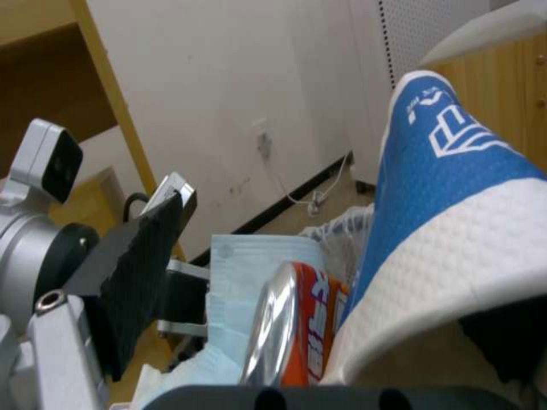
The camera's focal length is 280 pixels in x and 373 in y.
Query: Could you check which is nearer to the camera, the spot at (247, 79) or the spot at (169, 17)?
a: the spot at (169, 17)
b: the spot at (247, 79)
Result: a
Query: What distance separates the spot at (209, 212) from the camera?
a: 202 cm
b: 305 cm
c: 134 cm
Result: c
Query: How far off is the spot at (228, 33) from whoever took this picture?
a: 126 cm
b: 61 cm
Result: a
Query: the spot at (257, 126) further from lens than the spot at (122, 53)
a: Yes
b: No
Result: a
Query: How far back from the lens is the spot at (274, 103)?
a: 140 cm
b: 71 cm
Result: a
